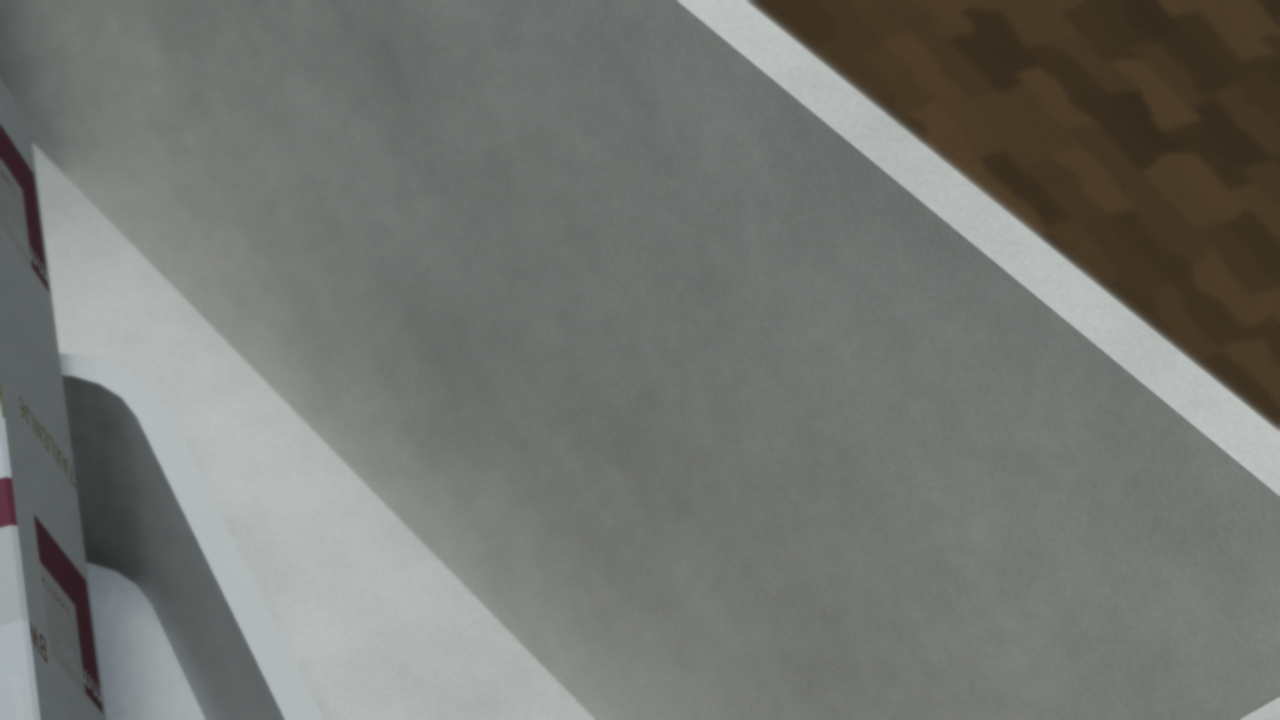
> Which one's nearer, the spot at pixel (x=25, y=99) or the spot at pixel (x=729, y=539)? Answer in a sentence.
Between the spot at pixel (x=25, y=99) and the spot at pixel (x=729, y=539), the one closer to the camera is the spot at pixel (x=729, y=539).
> Which is the more faraway one, the spot at pixel (x=979, y=295) or the spot at pixel (x=460, y=47)? Answer in a sentence.
As for the spot at pixel (x=979, y=295) and the spot at pixel (x=460, y=47), the farther away is the spot at pixel (x=460, y=47).
> Where along the depth axis is the spot at pixel (x=764, y=51), counting from the camera? Answer in a sentence.
The camera is separated from the spot at pixel (x=764, y=51) by 57.1 centimeters.
> How far does the camera sit from the spot at pixel (x=1275, y=53)? Answer in a sentence.
The z-distance from the camera to the spot at pixel (x=1275, y=53) is 191.4 centimeters.
> In this picture, how far from the camera is the spot at pixel (x=1029, y=264)? Answer in a sentence.
The distance from the camera to the spot at pixel (x=1029, y=264) comes out to 53.7 centimeters.
> Let me check the distance from the spot at pixel (x=764, y=51) to the spot at pixel (x=1275, y=53). Answer in a sentence.
The actual distance between the spot at pixel (x=764, y=51) and the spot at pixel (x=1275, y=53) is close to 137.7 centimeters.
> Let me check the distance from the spot at pixel (x=729, y=539) to the spot at pixel (x=979, y=295). Answer in a sentence.
The direct distance between the spot at pixel (x=729, y=539) and the spot at pixel (x=979, y=295) works out to 10.1 centimeters.
